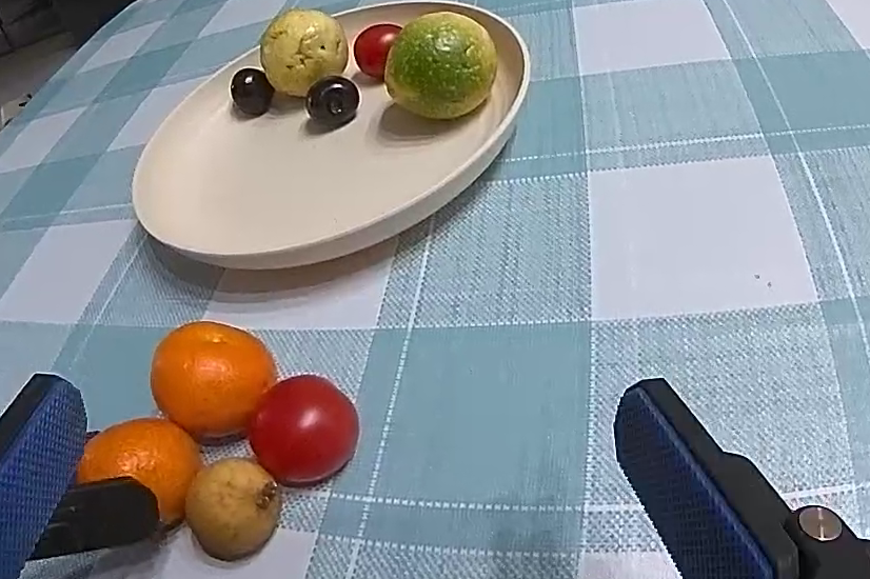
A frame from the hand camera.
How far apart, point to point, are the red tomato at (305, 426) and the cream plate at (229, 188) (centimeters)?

Roughly 16.8 cm.

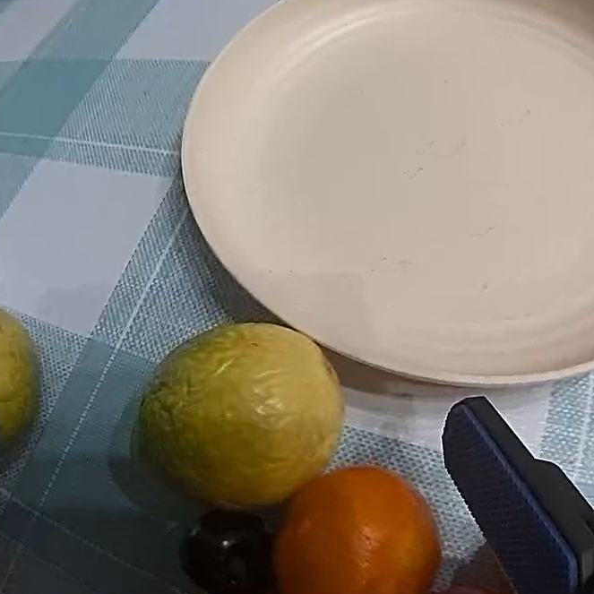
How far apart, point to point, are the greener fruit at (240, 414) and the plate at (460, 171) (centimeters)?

Roughly 12.0 cm.

